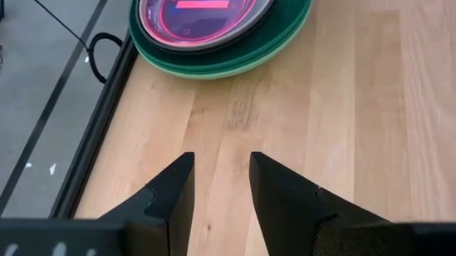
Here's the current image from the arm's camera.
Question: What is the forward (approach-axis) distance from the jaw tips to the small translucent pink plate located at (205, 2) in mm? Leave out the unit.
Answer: 304

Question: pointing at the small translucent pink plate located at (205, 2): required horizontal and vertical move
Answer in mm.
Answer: 2 left and 83 up

